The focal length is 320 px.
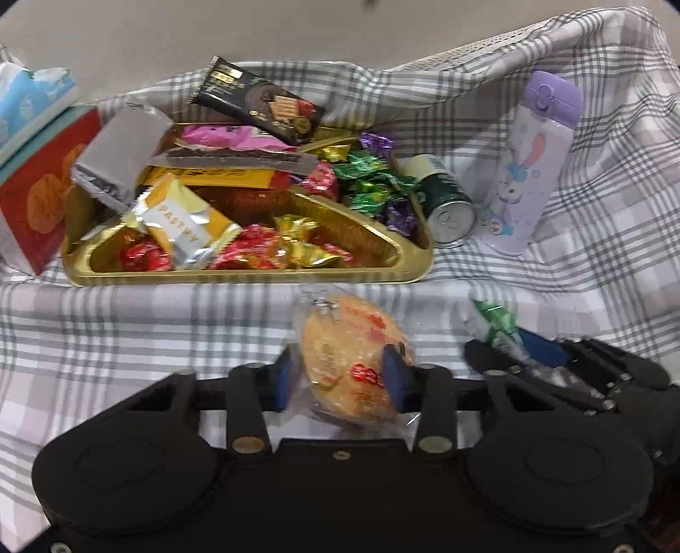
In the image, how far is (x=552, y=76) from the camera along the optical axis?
192 mm

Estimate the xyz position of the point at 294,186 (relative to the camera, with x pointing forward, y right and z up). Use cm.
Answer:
(23.1, -3.7, 6.9)

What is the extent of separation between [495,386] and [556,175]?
0.269 meters

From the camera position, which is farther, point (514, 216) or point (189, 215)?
point (514, 216)

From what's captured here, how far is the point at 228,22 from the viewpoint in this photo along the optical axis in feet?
0.744

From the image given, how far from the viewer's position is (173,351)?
0.171 metres

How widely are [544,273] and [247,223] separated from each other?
0.985 feet

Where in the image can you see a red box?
(38, 196)

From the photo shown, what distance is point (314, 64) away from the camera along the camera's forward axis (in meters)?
0.277

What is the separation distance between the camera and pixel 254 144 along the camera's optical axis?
0.246 m

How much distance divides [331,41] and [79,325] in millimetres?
342

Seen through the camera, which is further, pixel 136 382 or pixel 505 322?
pixel 505 322

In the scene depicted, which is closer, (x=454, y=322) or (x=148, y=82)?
(x=454, y=322)

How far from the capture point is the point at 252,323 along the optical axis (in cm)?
18.7

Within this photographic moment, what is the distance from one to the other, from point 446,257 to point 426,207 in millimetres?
49

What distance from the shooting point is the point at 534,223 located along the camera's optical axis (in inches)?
11.19

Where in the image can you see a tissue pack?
[30,102]

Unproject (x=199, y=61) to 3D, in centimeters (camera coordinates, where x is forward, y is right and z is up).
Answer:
(25.0, -15.2, 22.8)

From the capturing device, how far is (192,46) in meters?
0.235
